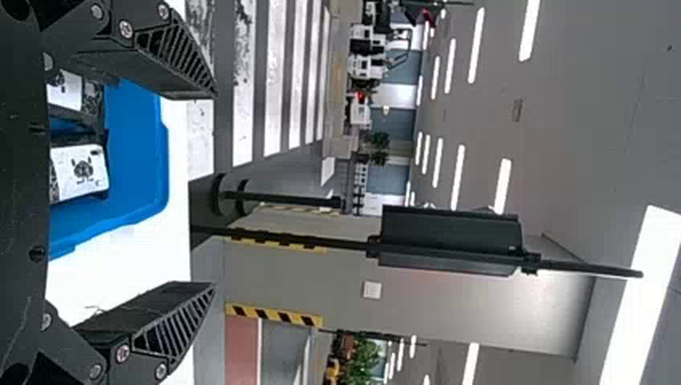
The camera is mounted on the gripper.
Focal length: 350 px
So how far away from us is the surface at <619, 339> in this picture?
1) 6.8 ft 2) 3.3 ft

1

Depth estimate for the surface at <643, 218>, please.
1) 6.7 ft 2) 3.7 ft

1

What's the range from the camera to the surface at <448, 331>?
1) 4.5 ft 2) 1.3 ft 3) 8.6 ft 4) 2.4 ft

3

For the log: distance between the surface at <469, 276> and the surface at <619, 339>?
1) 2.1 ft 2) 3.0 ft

2

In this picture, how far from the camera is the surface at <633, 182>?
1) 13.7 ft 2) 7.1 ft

2

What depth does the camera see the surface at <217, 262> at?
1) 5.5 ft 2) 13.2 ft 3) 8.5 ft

3

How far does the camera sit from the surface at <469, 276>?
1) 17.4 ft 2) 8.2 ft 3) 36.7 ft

2

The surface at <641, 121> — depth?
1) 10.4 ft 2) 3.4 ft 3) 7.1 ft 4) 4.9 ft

3

